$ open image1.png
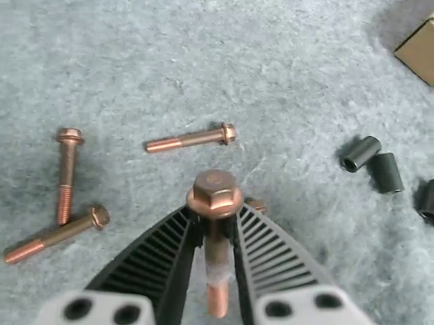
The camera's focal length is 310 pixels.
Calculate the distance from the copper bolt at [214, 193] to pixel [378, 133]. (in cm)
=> 24.1 centimetres
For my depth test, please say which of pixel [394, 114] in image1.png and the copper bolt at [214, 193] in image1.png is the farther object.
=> pixel [394, 114] in image1.png
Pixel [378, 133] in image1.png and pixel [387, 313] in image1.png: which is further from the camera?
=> pixel [378, 133] in image1.png
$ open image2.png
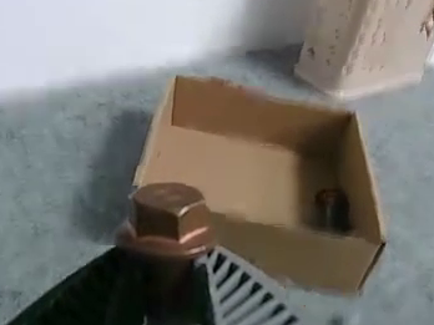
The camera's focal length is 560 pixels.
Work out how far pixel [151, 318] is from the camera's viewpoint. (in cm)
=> 12.2 centimetres
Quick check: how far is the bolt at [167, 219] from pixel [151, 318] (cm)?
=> 2.4 centimetres
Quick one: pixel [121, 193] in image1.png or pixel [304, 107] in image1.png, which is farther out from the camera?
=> pixel [304, 107] in image1.png
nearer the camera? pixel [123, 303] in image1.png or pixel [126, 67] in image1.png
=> pixel [123, 303] in image1.png
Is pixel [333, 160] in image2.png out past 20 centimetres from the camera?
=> yes
